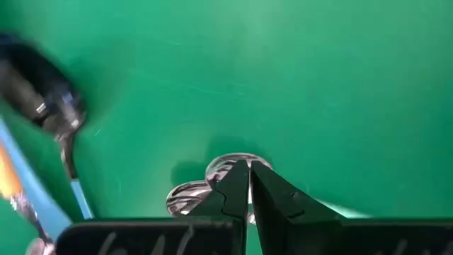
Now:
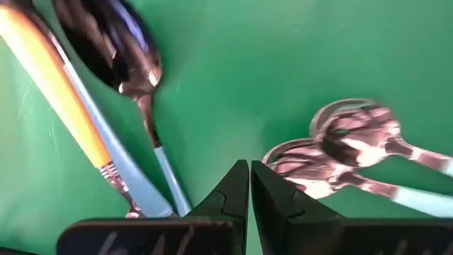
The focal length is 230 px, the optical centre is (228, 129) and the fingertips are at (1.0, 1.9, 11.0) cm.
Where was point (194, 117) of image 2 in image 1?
[112, 156]
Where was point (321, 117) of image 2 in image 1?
[217, 164]
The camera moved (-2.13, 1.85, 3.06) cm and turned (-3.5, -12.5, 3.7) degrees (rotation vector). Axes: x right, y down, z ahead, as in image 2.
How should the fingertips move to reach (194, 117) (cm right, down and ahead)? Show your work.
Same point in image 1: (112, 156)
Lens distortion: small
Without the rotation = (112, 156) rotated by (3.5, 12.5, -3.7) degrees = (171, 146)
Shift in y = 146 − 117 = 29 px
Pixels from centre = 146 − 129 = 17 px
Depth = (focal length × move down − pixels from centre × move ahead) / shift = (230 × 1.85 − 17 × 3.06) / 29 = (425.5 − 52.02) / 29 = 373.48 / 29 = 12.9 cm
Right of the camera = (x − centre x) × depth / focal length = (194 − 228) × 12.9 / 230 = -1.9 cm
Down from the camera = (y − centre y) × depth / focal length = (117 − 129) × 12.9 / 230 = -0.7 cm
From the fingertips = (right, down, depth) − fingertips = (-1.9, -0.7, 12.9) − (1.0, 1.9, 11.0) = (-2.9, -2.6, 1.9) cm
Between the fingers? no
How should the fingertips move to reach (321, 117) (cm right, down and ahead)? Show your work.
Same point in image 1: (217, 164)
Lens distortion: small
Without the rotation = (217, 164) rotated by (3.5, 12.5, -3.7) degrees = (269, 149)
Shift in x = 269 − 321 = -52 px
Pixels from centre = 269 − 228 = 41 px
Depth = (focal length × move right − pixels from centre × move ahead) / shift = (230 × (-2.13) − 41 × 3.06) / (-52) = (-489.9 − 125.46) / (-52) = -615.36 / (-52) = 11.8 cm
Right of the camera = (x − centre x) × depth / focal length = (321 − 228) × 11.8 / 230 = 4.8 cm
Down from the camera = (y − centre y) × depth / focal length = (117 − 129) × 11.8 / 230 = -0.6 cm
From the fingertips = (right, down, depth) − fingertips = (4.8, -0.6, 11.8) − (1.0, 1.9, 11.0) = (3.8, -2.5, 0.8) cm
Between the fingers? no
